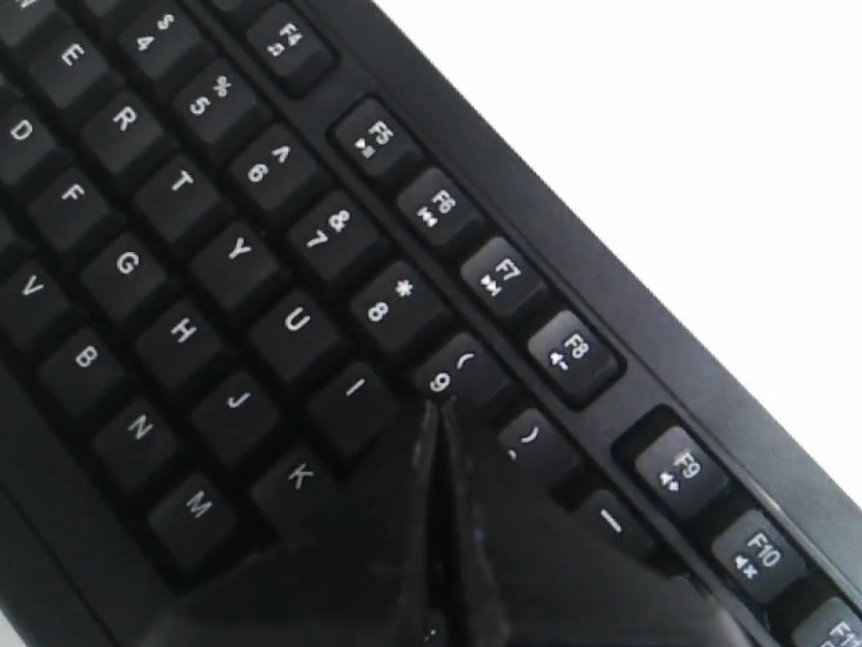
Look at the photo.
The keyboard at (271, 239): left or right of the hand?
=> Left.
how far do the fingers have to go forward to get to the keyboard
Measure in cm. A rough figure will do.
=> 3 cm.
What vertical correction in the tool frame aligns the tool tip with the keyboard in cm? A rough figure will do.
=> Up 4 cm.
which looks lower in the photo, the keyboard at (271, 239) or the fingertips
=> The fingertips.
